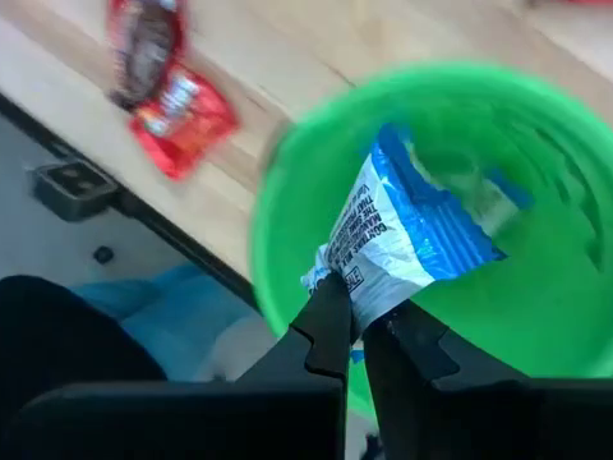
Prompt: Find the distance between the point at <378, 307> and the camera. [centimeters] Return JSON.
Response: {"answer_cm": 8.4}

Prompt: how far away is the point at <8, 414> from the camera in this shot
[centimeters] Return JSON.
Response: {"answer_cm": 38.2}

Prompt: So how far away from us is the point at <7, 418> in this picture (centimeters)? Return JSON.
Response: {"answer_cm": 38.0}

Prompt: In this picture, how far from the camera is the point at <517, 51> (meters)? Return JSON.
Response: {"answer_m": 0.247}

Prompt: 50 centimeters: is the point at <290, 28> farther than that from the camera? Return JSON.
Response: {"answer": false}

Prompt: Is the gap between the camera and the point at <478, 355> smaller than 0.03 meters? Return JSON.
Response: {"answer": false}

